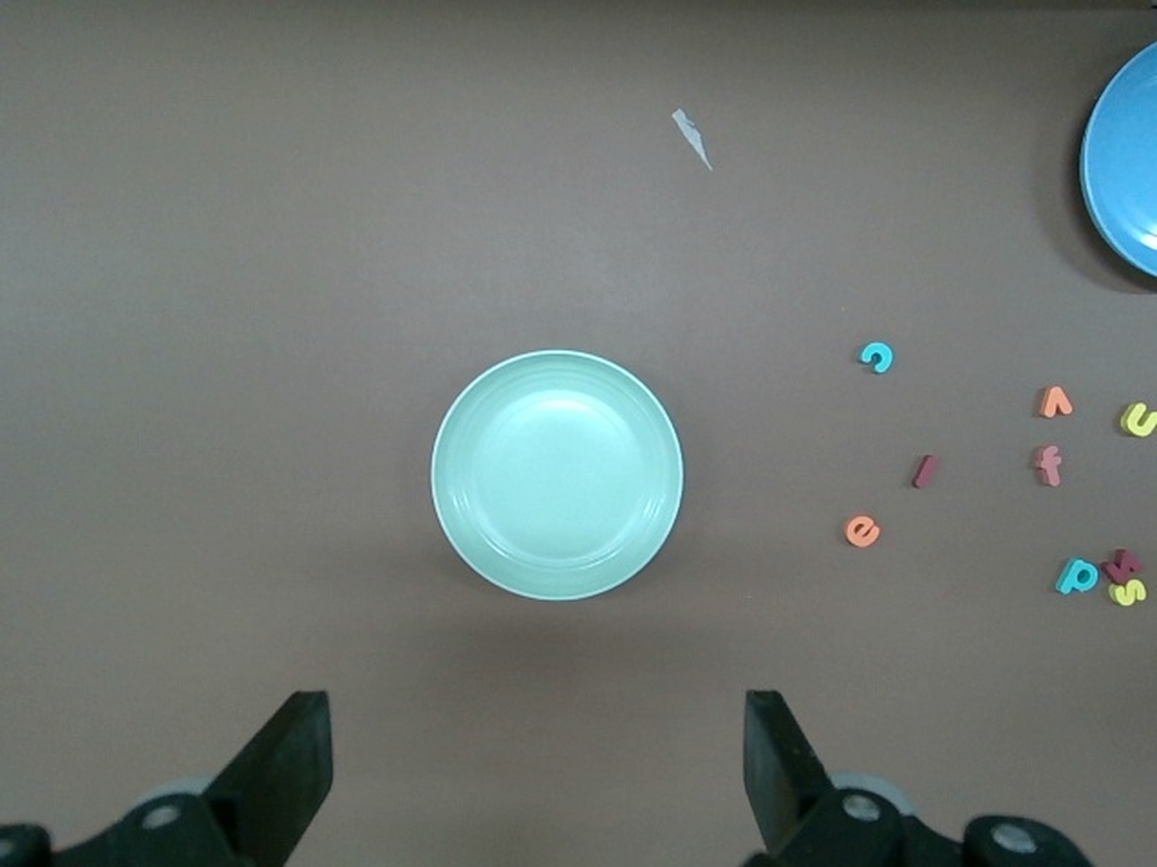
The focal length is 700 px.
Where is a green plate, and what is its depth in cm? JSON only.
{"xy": [555, 470], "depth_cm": 56.6}
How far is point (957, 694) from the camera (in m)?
0.590
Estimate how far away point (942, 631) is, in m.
0.587
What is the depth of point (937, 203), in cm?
56.1
